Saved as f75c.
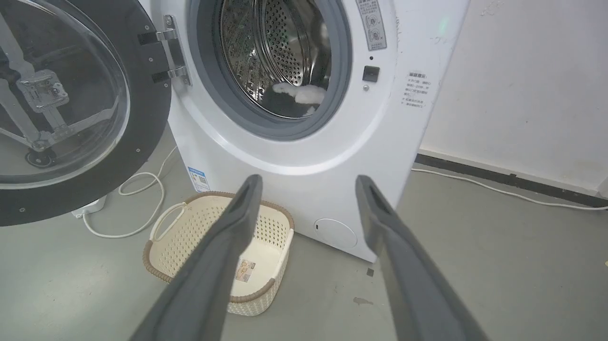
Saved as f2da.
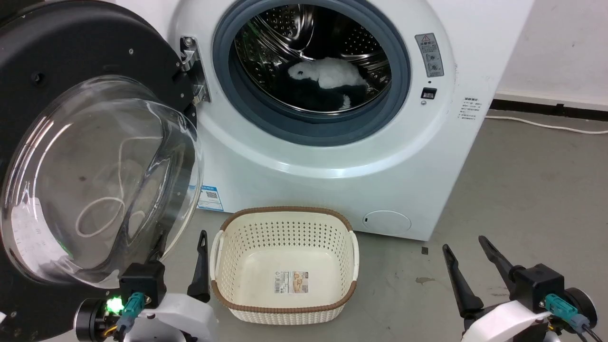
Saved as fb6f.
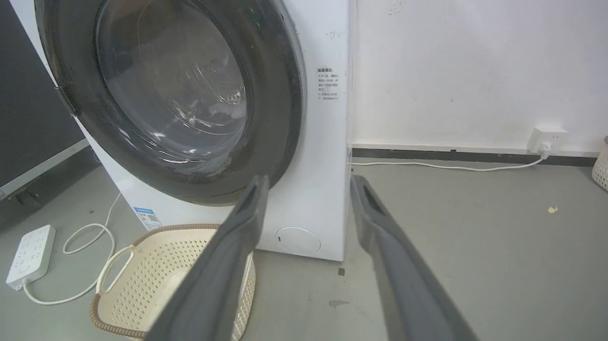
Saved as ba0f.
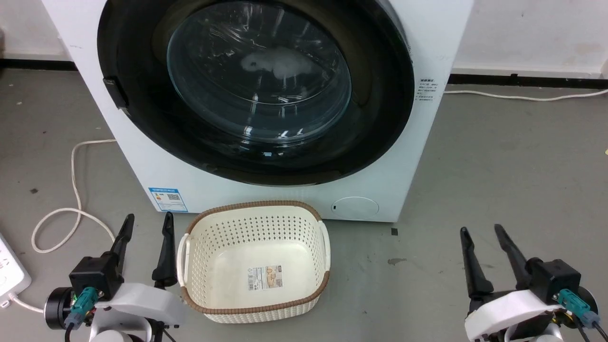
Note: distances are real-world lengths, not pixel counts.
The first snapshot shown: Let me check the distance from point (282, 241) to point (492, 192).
77.7cm
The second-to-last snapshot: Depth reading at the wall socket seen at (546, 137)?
78.1cm
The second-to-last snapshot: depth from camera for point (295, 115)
32.9cm
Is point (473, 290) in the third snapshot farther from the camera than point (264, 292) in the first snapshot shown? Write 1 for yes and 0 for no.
1
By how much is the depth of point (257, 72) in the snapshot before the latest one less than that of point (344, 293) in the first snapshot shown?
24.6cm
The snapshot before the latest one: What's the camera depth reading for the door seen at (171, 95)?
46.7cm
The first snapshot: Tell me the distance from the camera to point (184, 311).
5.4cm
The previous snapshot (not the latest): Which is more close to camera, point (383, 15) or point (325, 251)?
Point (325, 251)
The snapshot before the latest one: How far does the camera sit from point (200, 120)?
48.4cm
